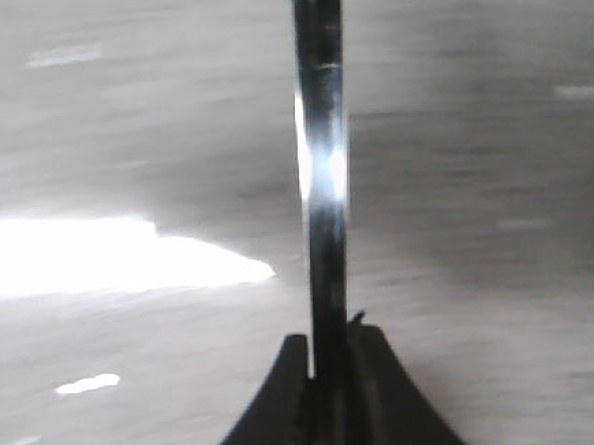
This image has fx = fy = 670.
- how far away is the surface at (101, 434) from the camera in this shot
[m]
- 0.192 m
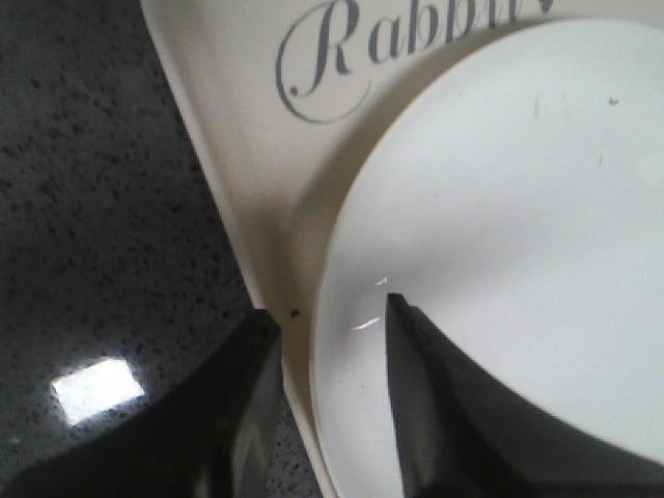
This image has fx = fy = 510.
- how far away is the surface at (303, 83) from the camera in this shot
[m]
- 0.150 m
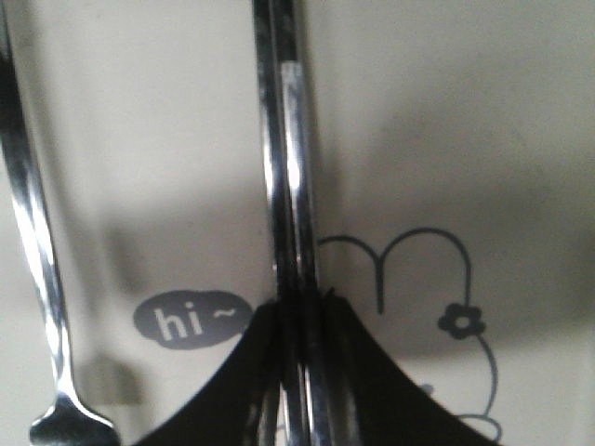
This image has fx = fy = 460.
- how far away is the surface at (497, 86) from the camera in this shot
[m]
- 0.104 m
